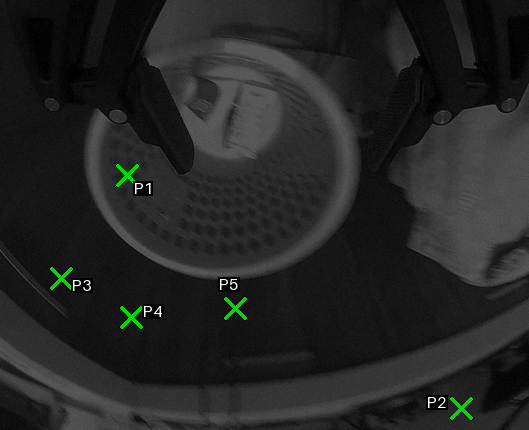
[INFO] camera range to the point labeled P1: 27.3cm
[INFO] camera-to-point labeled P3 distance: 27.2cm
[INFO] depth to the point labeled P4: 42.9cm
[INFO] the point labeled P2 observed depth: 52.8cm
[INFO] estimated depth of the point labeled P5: 45.6cm
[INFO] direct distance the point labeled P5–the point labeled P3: 31.1cm
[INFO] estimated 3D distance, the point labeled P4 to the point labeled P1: 30.5cm
